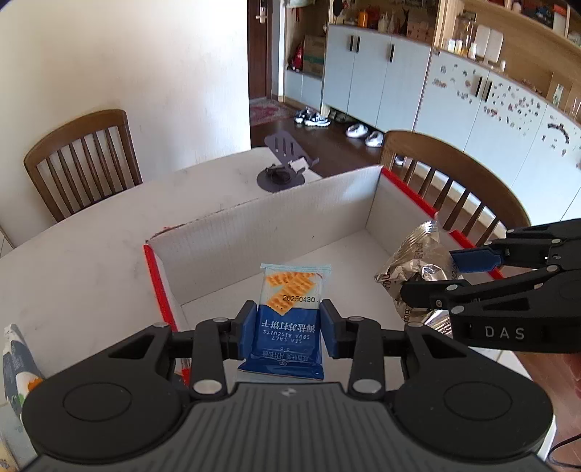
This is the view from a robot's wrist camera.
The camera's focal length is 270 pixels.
### From where the camera stands, is the surface at (332, 279) or the surface at (501, 112) closer? Format: JSON
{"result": "surface at (332, 279)"}

### From where the camera stands, is the surface at (352, 251) or the surface at (175, 28) closer? Format: JSON
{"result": "surface at (352, 251)"}

### From where the camera stands, is the surface at (95, 65) or the surface at (175, 164) closer? Format: JSON
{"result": "surface at (95, 65)"}

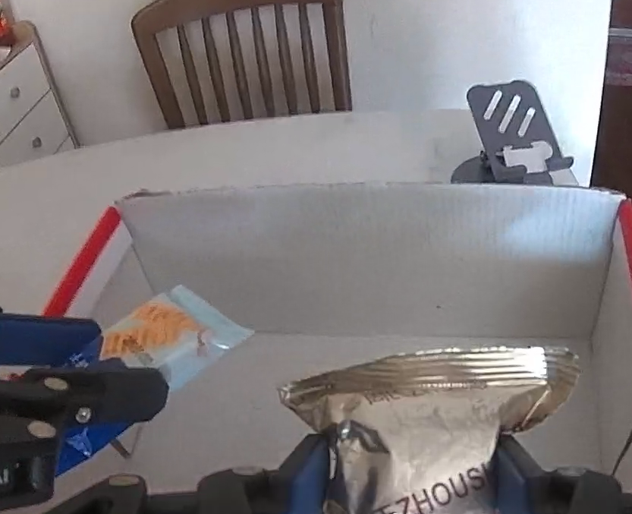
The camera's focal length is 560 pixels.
### From where the camera stands, is the surface at (583, 12) or the surface at (105, 299) closer? Format: JSON
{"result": "surface at (105, 299)"}

### From where the camera stands, is the surface at (370, 97) or the surface at (35, 360) closer? Format: JSON
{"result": "surface at (35, 360)"}

### From where the camera stands, is the surface at (345, 159) or the surface at (324, 486) closer? Format: JSON
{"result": "surface at (324, 486)"}

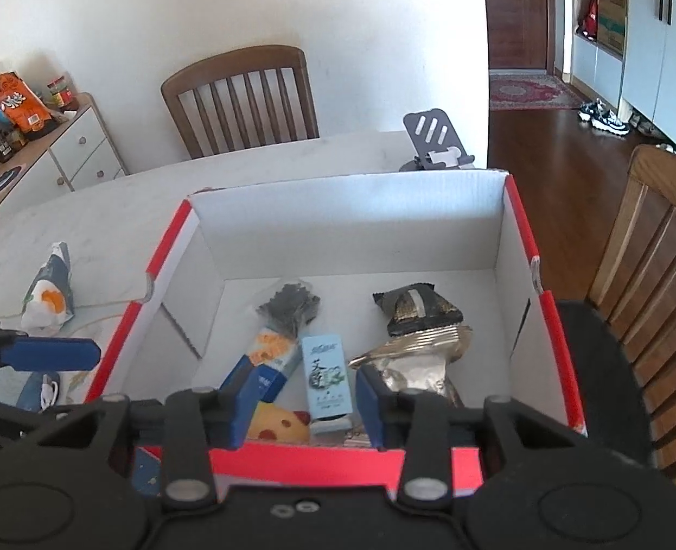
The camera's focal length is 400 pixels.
### From where the camera stands, is the surface at (472, 215) or the surface at (51, 21) closer? Format: JSON
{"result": "surface at (472, 215)"}

### From where the camera stands, is the surface at (116, 79) or the surface at (243, 162) closer? Format: JSON
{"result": "surface at (243, 162)"}

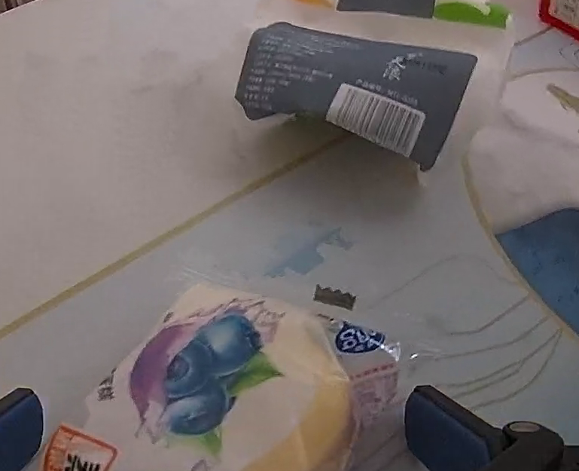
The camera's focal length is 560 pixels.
### From where the camera stands, is the surface at (2, 349) or the surface at (319, 164) closer? Format: JSON
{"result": "surface at (2, 349)"}

### From where the camera stands, is the surface at (546, 186) or the surface at (157, 85) closer? Format: JSON
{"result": "surface at (546, 186)"}

